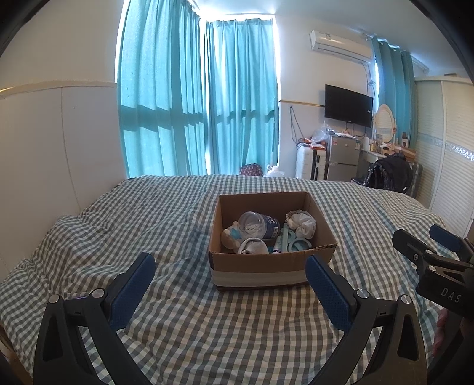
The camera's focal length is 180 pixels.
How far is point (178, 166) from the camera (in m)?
1.521
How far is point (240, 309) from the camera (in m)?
0.289
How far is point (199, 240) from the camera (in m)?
0.445
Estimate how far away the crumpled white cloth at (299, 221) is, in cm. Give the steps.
Real size ≈ 6.4 cm
Endpoints: (297, 238), (302, 210)
Size in pixels = √((302 − 297)² + (238 − 210)²) = 28 px
Depth = focal length × real size / size in pixels = 180 × 6.4 / 28 = 41.1 cm
